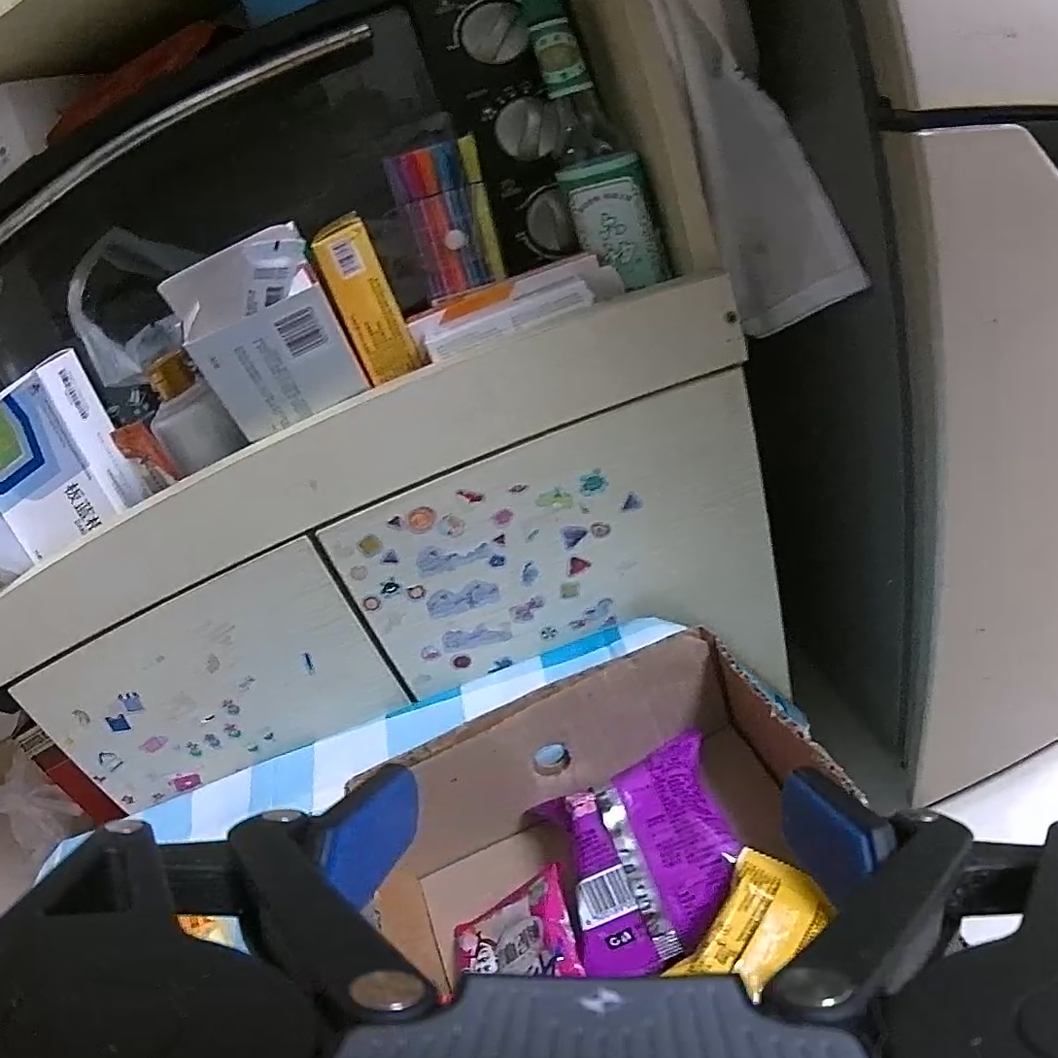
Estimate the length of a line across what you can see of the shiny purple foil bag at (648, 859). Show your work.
Actual span ≈ 7.1 cm
Edges: (577, 885), (730, 831)
Span in pixels = √((730 − 577)² + (885 − 831)²) = 162 px
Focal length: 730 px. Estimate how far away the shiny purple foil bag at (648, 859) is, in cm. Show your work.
Distance from the camera = focal length × actual span ÷ span in pixels = 730 × 7.1 ÷ 162 = 32.0 cm
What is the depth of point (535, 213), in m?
0.395
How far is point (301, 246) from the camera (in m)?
0.278
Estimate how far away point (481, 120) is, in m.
0.354
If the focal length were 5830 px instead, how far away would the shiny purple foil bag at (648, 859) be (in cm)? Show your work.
Distance from the camera = focal length × actual span ÷ span in pixels = 5830 × 7.1 ÷ 162 = 255.5 cm
